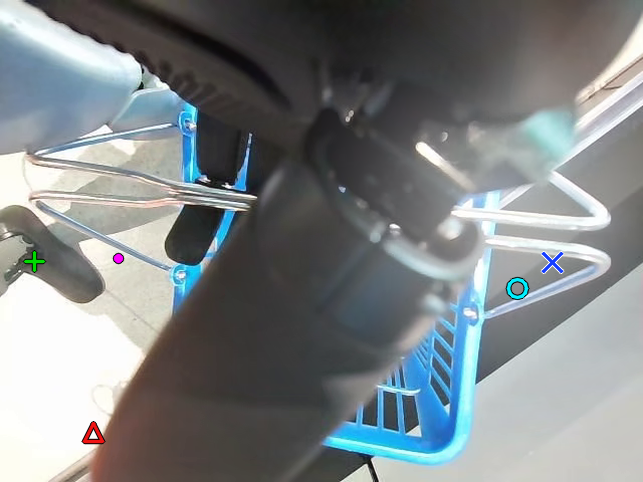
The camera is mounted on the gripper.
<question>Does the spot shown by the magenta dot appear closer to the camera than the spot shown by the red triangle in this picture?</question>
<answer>yes</answer>
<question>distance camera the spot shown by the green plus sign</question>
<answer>441 mm</answer>
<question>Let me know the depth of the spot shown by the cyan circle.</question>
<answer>474 mm</answer>
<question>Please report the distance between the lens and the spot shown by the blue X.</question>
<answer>472 mm</answer>
